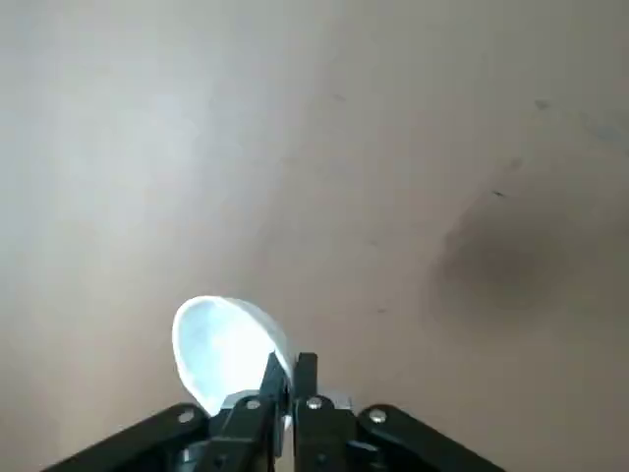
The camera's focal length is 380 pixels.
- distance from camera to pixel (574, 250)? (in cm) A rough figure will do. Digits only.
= 24
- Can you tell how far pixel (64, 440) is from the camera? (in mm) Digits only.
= 464
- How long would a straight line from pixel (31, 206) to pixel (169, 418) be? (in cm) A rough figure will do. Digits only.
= 36
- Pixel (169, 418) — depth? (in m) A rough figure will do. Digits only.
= 0.10
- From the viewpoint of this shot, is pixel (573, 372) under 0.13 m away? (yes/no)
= no
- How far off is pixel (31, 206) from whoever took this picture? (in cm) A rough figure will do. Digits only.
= 37
